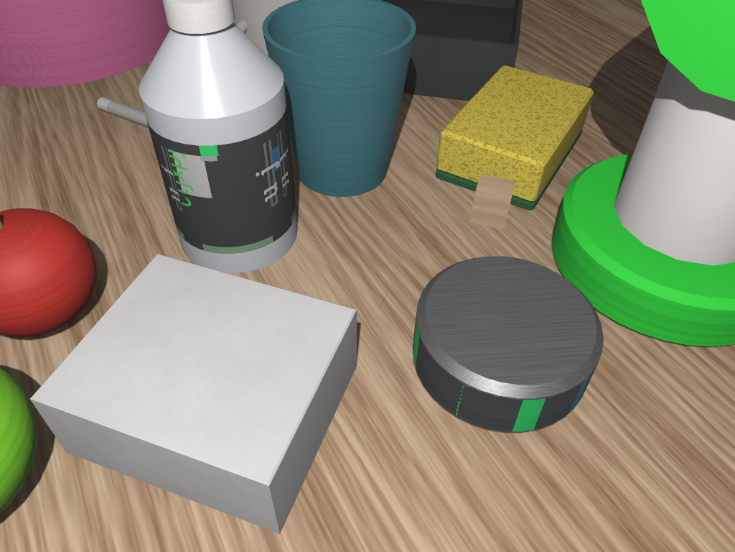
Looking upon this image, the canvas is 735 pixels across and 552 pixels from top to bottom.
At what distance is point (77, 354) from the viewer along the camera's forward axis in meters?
0.250

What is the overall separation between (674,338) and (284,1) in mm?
379

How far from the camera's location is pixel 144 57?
51.5 centimetres

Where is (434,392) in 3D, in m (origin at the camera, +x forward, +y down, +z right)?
(0.279, 0.053, 0.031)

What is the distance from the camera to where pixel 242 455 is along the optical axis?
21.9 cm

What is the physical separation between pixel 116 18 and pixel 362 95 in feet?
0.860

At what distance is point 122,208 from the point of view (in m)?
0.383

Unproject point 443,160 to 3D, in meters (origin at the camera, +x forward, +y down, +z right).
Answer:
(0.396, -0.075, 0.049)

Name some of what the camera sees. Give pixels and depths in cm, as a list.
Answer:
- can (505,343): 26.7 cm
- cup (341,92): 33.0 cm

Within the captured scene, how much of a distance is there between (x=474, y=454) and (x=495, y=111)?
23.2 centimetres

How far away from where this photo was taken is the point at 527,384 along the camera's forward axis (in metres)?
0.252

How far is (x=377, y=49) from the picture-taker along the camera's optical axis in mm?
385

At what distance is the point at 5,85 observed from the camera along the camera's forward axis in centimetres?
48.8

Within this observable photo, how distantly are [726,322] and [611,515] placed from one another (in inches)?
4.47

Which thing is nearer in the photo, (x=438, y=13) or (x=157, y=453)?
(x=157, y=453)

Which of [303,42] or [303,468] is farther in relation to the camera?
[303,42]

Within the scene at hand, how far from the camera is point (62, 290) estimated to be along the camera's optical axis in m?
0.285
